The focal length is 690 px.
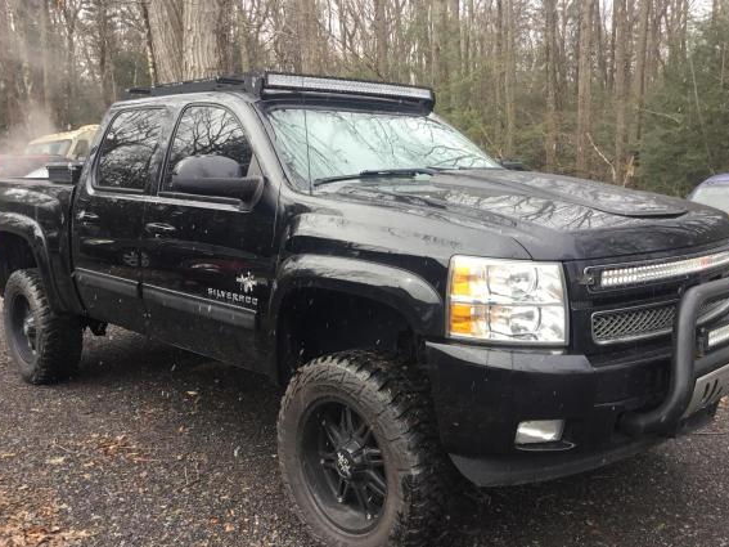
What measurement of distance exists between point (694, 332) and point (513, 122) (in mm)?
16560

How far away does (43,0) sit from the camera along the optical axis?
26791 millimetres

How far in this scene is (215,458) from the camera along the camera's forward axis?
12.9 ft

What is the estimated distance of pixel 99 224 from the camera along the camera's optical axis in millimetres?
4404

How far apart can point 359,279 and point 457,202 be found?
550mm

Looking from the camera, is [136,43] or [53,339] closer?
[53,339]

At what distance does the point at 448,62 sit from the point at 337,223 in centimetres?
1608

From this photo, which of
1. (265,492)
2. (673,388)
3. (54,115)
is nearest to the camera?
(673,388)

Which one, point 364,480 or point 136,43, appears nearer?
point 364,480

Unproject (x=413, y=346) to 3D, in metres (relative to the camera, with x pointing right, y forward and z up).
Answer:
(0.22, 3.06, -0.32)

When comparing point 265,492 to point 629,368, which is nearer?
point 629,368

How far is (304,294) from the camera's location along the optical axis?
125 inches

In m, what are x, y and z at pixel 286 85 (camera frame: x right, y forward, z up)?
(-0.42, 3.72, 1.00)

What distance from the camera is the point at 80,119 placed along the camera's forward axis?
109ft

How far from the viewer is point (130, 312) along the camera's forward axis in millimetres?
4290

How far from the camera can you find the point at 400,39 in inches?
739

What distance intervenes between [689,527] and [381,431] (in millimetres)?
1539

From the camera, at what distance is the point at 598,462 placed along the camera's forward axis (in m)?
2.65

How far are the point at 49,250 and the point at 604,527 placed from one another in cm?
396

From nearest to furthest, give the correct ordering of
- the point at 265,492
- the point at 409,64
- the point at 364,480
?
the point at 364,480 < the point at 265,492 < the point at 409,64

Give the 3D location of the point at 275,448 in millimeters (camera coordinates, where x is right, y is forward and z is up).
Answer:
(-514, 4042, -1014)

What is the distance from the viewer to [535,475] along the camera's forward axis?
102 inches

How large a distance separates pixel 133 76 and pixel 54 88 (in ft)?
15.6
